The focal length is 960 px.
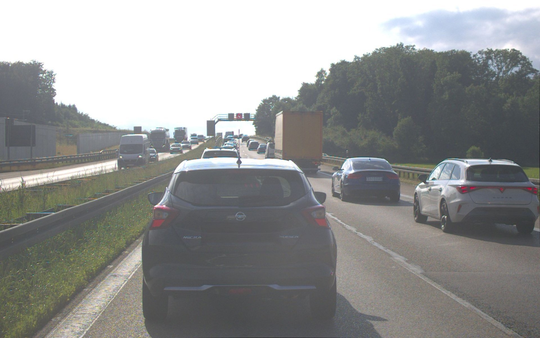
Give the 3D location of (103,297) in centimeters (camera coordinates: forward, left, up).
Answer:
(1015, 173, -138)

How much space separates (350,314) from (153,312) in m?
1.91

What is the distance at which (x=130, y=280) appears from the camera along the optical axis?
11476mm

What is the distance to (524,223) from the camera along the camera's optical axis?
17.6 m

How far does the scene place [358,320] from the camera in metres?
8.61

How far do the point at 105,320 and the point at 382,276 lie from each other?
4.53 metres

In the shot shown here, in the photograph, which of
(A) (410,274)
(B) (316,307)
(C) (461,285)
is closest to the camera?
(B) (316,307)

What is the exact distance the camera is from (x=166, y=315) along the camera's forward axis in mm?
8289

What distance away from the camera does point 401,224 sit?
20.8 meters

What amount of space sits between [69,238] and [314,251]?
583 cm

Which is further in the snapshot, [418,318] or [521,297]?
[521,297]

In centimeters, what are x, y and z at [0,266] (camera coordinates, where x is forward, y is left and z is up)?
(942, 261, -98)

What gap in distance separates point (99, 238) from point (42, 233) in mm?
2767

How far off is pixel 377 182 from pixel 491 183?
11609mm

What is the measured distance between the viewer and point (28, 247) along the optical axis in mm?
10395

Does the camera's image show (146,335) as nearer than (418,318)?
Yes

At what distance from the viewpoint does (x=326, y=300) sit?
8365 mm

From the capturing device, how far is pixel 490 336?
8.04 metres

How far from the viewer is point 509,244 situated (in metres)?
16.5

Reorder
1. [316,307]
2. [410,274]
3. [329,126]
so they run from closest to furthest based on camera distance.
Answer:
[316,307]
[410,274]
[329,126]

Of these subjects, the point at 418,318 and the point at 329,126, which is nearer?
the point at 418,318

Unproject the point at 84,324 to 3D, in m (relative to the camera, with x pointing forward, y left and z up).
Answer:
(8.59, 1.64, -1.40)

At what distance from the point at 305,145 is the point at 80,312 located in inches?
2046
